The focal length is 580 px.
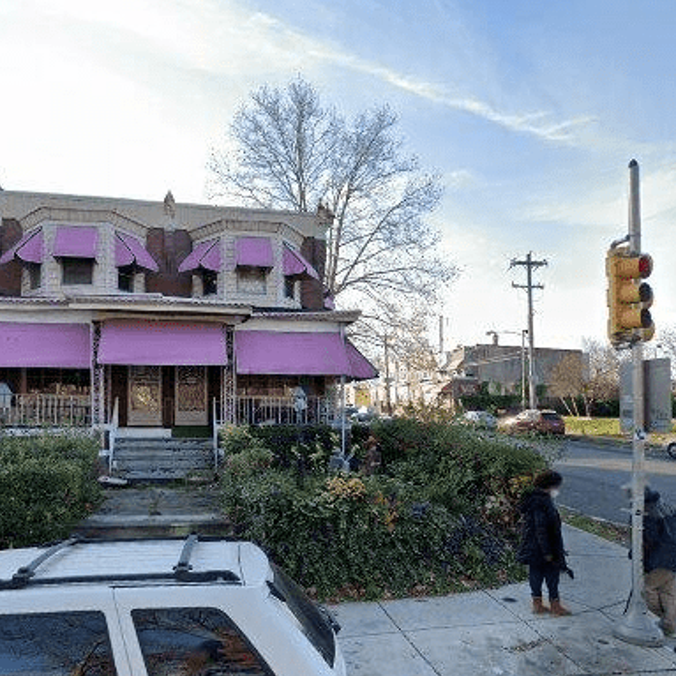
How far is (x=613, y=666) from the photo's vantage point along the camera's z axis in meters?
5.42

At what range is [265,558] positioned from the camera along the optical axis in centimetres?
349

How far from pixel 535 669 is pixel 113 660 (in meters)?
4.42

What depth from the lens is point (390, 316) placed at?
2731 centimetres

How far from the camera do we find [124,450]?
13486mm

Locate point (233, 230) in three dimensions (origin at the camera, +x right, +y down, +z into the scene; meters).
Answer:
(-3.33, -3.30, 18.70)

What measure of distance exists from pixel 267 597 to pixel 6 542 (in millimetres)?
5497

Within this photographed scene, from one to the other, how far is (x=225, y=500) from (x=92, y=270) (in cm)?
1135

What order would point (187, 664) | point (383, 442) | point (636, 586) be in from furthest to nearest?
point (383, 442) > point (636, 586) > point (187, 664)

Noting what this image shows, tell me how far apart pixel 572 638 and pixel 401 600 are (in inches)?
77.2

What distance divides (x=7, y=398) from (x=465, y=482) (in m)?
11.2

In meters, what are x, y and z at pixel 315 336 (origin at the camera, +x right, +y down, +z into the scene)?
(-0.69, 0.01, 16.50)

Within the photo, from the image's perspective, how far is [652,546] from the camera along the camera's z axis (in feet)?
20.8

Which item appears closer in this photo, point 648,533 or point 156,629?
point 156,629

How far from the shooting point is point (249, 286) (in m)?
18.6

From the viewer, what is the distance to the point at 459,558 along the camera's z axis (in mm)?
7915

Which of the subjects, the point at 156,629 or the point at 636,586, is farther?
the point at 636,586

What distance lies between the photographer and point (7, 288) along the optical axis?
17.7 metres

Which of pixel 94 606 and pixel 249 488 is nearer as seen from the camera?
pixel 94 606

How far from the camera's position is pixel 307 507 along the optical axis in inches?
295

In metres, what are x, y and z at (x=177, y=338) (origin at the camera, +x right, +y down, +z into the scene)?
(-4.03, 0.03, 14.34)

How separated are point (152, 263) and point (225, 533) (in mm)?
11737

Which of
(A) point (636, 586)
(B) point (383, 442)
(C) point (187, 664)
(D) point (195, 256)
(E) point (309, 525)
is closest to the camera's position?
(C) point (187, 664)
